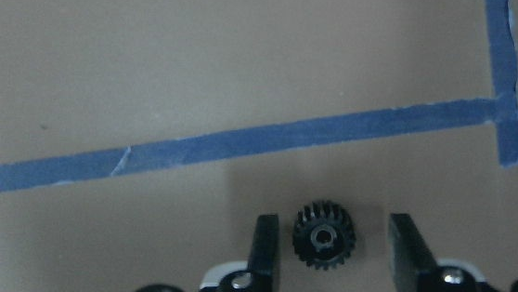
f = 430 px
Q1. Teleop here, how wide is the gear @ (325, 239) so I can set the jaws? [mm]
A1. 22 millimeters.

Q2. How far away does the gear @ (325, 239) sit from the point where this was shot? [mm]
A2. 154 millimeters.

